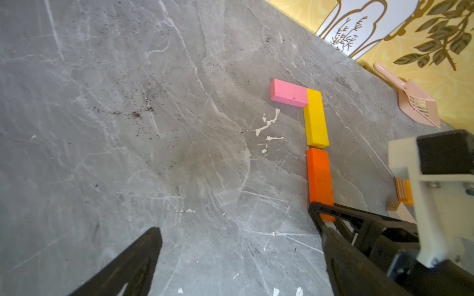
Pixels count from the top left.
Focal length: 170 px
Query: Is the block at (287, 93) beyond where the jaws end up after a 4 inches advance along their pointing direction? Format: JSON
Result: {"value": true}
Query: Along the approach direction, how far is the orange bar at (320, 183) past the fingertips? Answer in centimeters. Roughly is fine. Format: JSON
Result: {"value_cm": 11}
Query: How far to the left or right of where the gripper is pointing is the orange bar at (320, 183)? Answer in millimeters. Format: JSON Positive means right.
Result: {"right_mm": 110}
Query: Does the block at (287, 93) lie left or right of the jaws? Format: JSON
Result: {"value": "right"}
